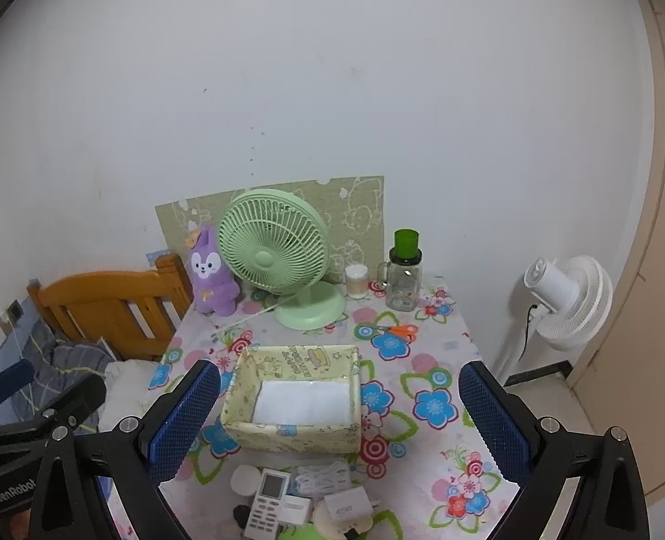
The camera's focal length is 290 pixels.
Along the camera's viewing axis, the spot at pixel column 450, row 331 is 58 cm out.
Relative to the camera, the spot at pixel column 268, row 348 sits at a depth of 46 cm.
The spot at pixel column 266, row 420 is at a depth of 43 cm.
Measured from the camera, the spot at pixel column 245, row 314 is 69 cm away.
